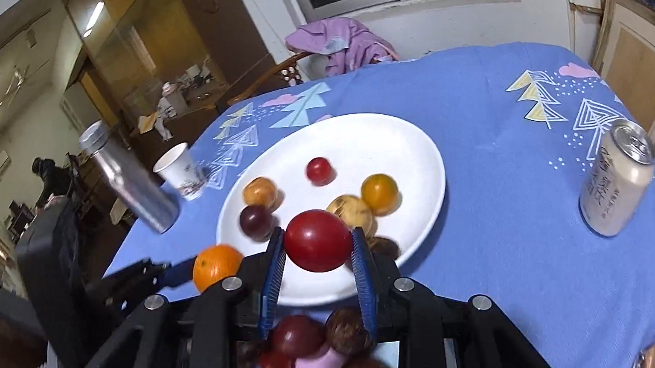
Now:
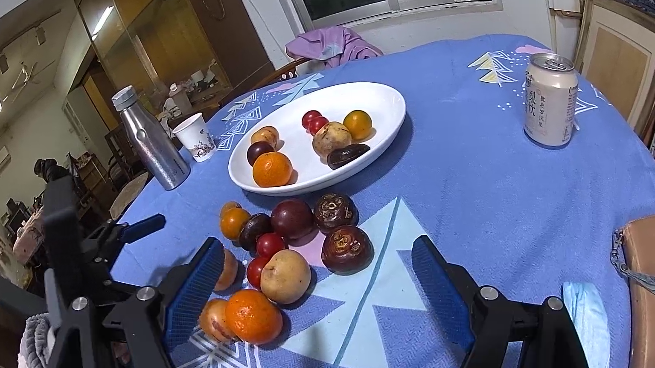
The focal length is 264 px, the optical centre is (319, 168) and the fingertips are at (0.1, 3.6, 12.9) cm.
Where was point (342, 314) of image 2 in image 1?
out of view
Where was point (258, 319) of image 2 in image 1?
out of view
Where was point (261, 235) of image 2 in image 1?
[262, 354]
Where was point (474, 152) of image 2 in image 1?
[522, 241]
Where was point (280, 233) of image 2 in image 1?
[285, 355]
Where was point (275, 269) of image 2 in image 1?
out of view
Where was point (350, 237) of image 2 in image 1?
out of view
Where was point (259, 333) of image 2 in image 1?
out of view
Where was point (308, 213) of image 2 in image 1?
[318, 334]
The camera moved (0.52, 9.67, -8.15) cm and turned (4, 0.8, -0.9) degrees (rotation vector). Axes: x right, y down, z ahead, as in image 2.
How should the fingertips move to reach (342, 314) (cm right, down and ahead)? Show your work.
In image 1: out of view, so can't triangulate
Depth ≈ 17.7 cm
Right of the camera ≈ 1.8 cm
Down from the camera ≈ 11.1 cm
Offset = (right, down, depth) − fingertips = (1.8, 11.1, 17.7) − (0.1, 3.6, 12.9) = (1.7, 7.5, 4.8) cm
Between the fingers? no
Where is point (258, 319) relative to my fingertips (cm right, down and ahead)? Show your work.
In image 1: out of view, so can't triangulate
Depth ≈ 16.0 cm
Right of the camera ≈ -4.3 cm
Down from the camera ≈ 10.7 cm
Offset = (right, down, depth) − fingertips = (-4.3, 10.7, 16.0) − (0.1, 3.6, 12.9) = (-4.4, 7.1, 3.1) cm
Between the fingers? no
